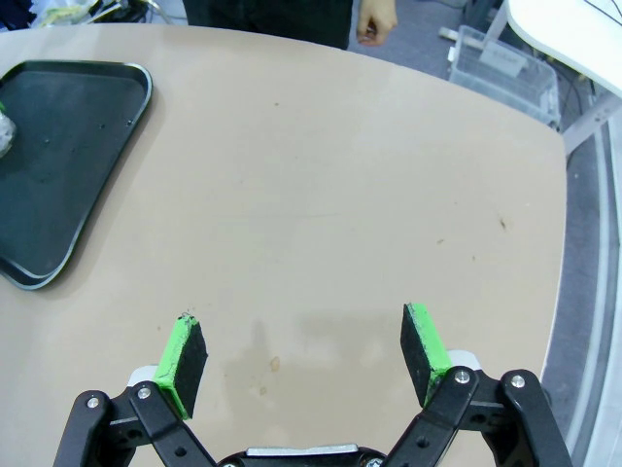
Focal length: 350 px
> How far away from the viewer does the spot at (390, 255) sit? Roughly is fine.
around 285 millimetres
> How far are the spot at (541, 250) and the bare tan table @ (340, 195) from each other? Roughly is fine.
around 202 millimetres
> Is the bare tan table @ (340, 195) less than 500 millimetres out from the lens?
yes
